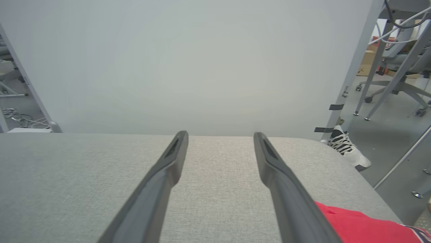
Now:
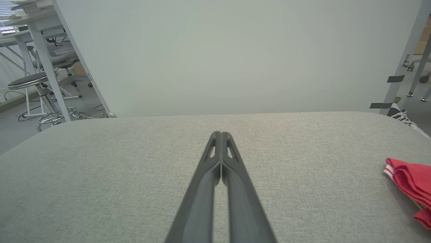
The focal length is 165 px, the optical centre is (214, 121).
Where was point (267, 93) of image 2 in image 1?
[221, 112]
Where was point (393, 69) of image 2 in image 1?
[334, 98]
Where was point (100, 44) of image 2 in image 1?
[38, 46]
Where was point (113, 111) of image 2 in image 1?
[55, 120]
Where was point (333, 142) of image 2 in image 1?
hidden
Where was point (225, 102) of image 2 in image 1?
[180, 118]
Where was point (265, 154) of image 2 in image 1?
[196, 192]
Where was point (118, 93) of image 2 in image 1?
[60, 101]
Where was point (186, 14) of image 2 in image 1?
[137, 25]
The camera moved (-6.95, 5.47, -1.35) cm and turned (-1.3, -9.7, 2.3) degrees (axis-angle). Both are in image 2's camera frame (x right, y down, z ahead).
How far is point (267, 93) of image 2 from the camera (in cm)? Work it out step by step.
Match in image 1: (221, 112)
Lens distortion: small
Without the rotation = (221, 112) rotated by (1.3, 9.7, -2.3) degrees = (249, 107)
Disparity in x = 249 - 267 = -18 px
Pixels from centre = 249 - 214 = 35 px
Depth = (focal length · move right - pixels from centre · move ahead) / disparity = (165 · (-6.95) - 35 · (-1.35)) / (-18) = (-1146.75 - (-47.25)) / (-18) = -1099.5 / (-18) = 61.1 cm
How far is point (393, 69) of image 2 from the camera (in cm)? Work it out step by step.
Match in image 1: (334, 98)
Lens distortion: too large to triangulate
Depth by eye ≈ 47.3 cm
